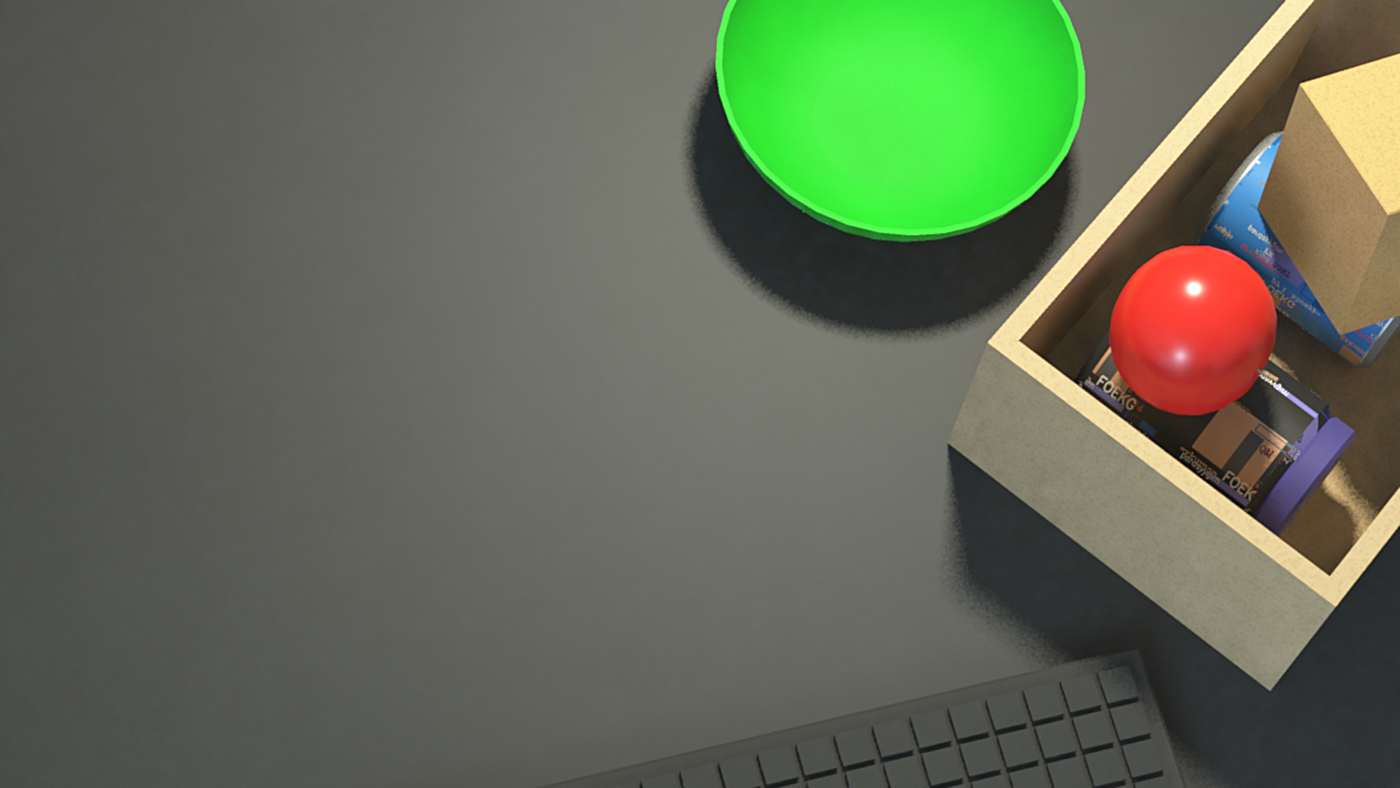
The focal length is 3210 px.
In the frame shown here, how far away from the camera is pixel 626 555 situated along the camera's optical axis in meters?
1.57

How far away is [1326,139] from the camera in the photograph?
1508 millimetres

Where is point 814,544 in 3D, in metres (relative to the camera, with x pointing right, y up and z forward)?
(0.056, -0.074, 1.578)

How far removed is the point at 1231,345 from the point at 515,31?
43.4cm

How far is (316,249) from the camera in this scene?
63.76 inches

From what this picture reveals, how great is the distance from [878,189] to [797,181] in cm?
4.5

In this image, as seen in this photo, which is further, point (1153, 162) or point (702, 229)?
point (702, 229)

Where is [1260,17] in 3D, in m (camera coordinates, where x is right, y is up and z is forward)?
(0.301, 0.202, 1.724)

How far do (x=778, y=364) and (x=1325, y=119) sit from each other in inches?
11.80

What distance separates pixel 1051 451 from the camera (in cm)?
153.6

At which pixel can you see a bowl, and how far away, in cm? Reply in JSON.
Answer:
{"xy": [902, 106], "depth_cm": 167.8}

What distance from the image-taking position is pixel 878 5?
1689 mm

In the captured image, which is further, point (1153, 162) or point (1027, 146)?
point (1027, 146)

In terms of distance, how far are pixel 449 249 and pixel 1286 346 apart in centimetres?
43.0

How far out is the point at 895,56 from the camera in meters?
1.69

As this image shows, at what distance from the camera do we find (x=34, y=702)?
1.51 meters

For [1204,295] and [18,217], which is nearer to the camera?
[1204,295]

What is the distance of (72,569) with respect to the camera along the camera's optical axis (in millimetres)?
1540
